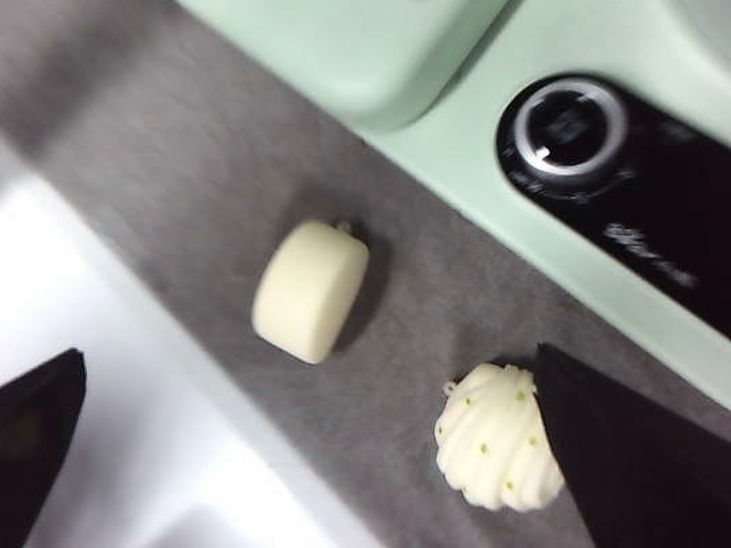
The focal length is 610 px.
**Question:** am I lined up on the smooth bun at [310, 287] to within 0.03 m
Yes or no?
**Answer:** No.

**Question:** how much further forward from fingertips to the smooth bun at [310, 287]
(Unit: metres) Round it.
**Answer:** Approximately 0.15 m.

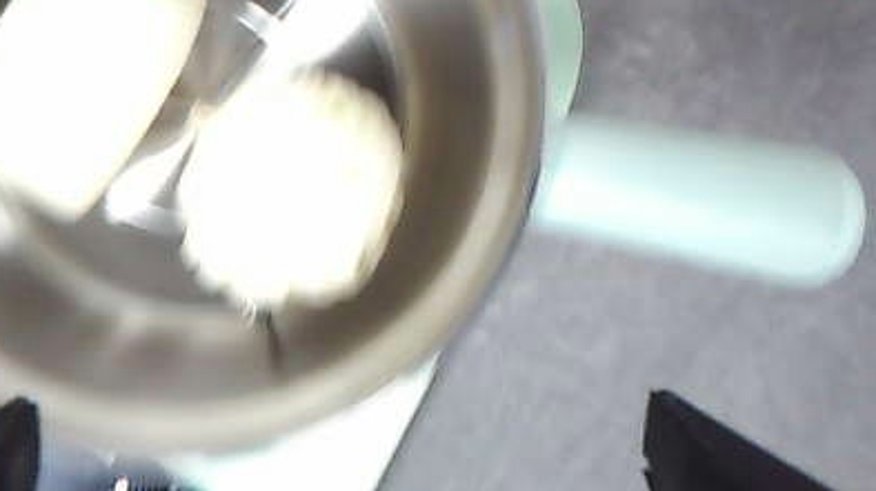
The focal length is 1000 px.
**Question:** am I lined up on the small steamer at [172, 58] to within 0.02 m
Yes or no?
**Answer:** No.

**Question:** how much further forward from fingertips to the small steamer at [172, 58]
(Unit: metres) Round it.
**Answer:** Approximately 0.11 m.

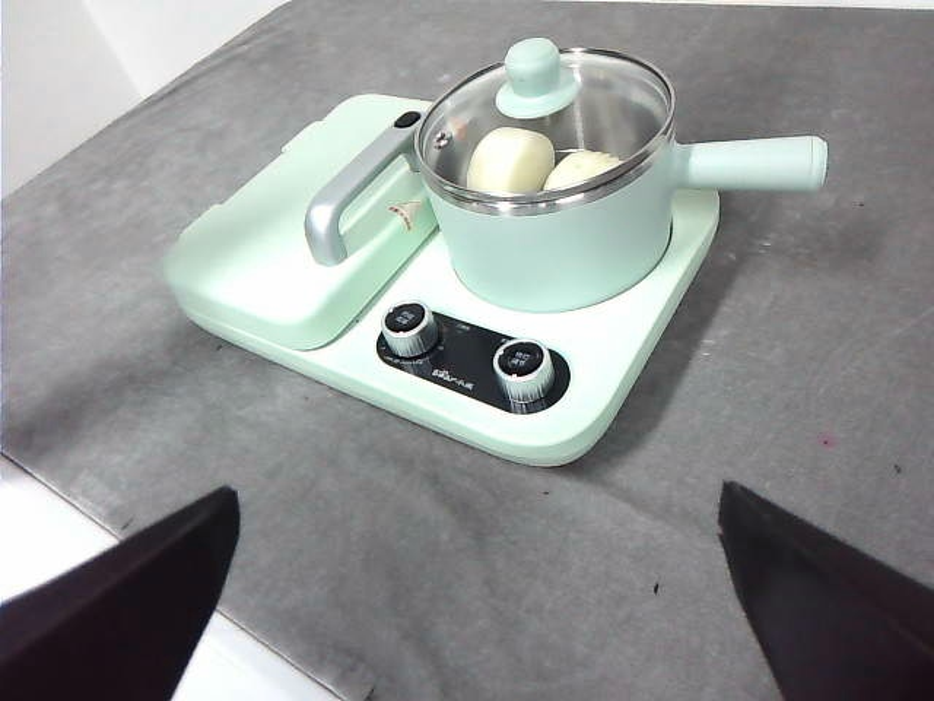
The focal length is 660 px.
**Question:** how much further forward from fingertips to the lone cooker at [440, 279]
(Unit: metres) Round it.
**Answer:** Approximately 0.35 m.

